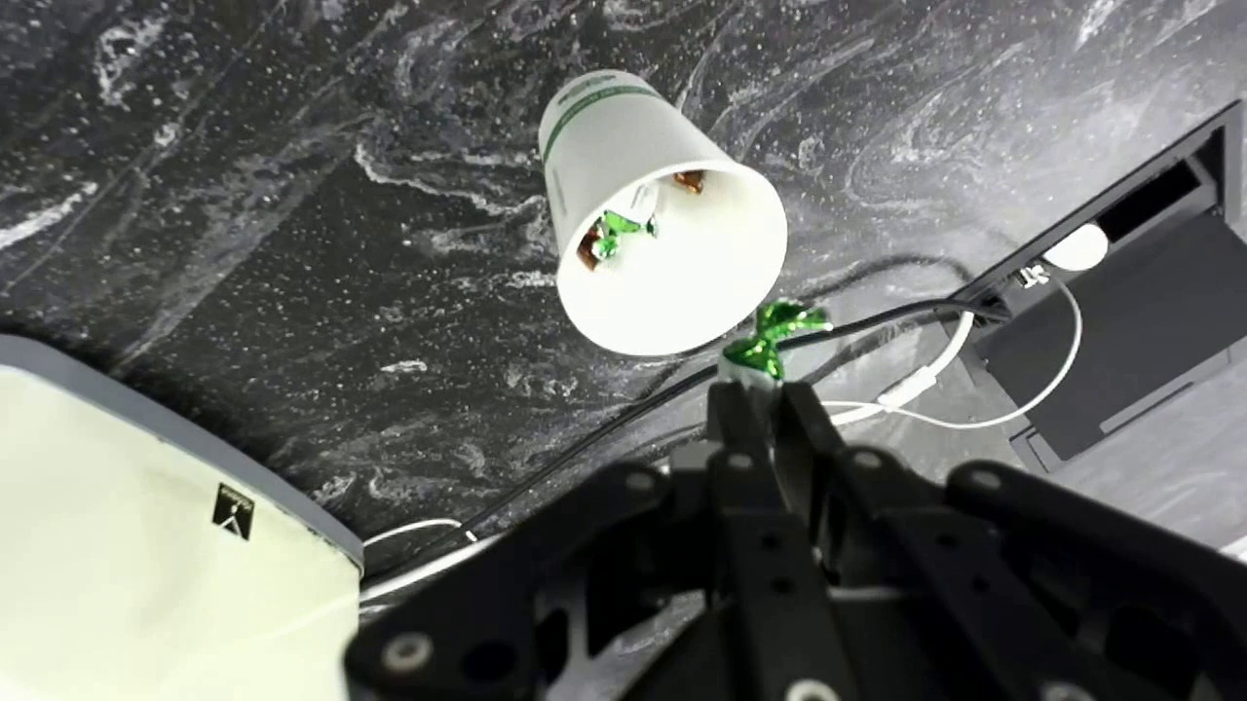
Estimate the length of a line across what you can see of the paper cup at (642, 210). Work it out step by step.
Real size: about 8.2 cm
Edges: (552, 222), (776, 194)
Size in the image = sqrt((776 - 552)^2 + (222 - 194)^2) = 226 px
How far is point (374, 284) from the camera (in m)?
0.361
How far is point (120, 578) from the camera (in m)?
0.305
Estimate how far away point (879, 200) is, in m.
0.429
